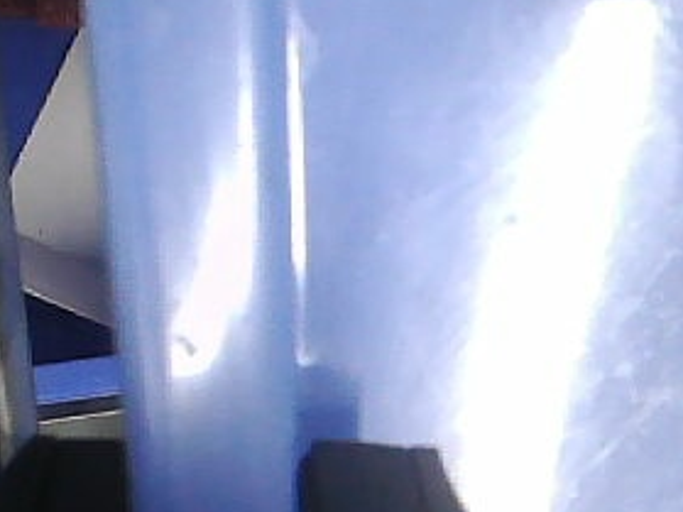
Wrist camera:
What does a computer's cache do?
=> Keeps frequently used data quickly accessible
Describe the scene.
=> A shiny, pale blue surface fills most of the view, with bright white glare streaking across it. Dark gripper tips show along the bottom edge. On the left is a narrow strip with white, dark blue and brighter blue areas.
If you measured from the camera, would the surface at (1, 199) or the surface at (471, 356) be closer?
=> surface at (471, 356)
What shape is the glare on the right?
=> It is a long, slanted streak.
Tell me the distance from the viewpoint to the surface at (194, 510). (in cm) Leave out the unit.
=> 9.3
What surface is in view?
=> A shiny, scuffed blue surface
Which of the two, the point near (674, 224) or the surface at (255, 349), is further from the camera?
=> point near (674, 224)
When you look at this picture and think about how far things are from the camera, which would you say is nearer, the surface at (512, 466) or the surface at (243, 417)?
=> surface at (243, 417)
